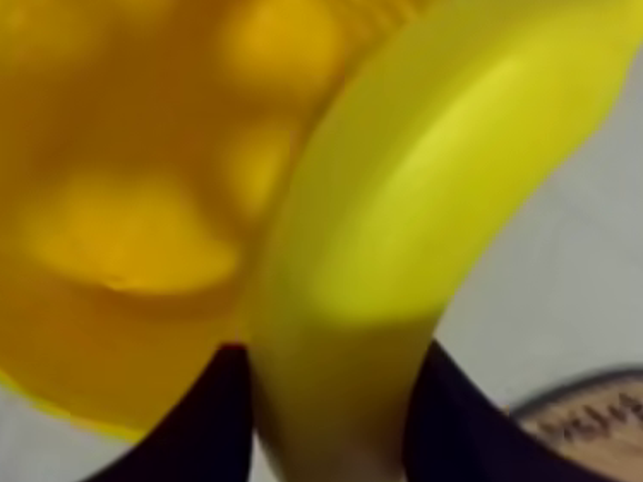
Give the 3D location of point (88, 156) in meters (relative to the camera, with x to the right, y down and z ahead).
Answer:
(-0.122, -0.044, 0.330)

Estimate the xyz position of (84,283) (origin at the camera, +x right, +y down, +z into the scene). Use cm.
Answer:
(-12.4, 2.2, 33.1)

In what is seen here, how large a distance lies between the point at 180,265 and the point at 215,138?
2.68 inches

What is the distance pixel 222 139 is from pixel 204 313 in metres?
0.089

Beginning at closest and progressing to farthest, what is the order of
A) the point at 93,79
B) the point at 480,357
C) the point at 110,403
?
the point at 110,403, the point at 93,79, the point at 480,357

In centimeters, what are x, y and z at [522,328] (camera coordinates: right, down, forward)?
(11.6, 5.1, 37.1)

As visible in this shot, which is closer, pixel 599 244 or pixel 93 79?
pixel 93 79

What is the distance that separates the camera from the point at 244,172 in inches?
13.30

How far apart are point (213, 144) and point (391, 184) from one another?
252 mm

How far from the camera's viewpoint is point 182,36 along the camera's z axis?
1.072 ft

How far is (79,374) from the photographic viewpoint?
0.856ft

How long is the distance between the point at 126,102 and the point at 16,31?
0.245 feet

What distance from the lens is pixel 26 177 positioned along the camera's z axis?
31.7 cm

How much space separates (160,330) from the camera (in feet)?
1.057

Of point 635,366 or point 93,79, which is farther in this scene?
point 635,366

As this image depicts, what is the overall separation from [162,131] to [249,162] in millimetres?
48

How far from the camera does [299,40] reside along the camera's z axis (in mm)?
332

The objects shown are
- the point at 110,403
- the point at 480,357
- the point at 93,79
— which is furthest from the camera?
the point at 480,357

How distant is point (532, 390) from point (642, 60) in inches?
8.37

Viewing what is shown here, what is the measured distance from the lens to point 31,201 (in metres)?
0.323

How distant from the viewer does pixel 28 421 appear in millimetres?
346

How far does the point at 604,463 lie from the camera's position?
0.376m

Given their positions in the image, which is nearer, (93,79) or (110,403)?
(110,403)
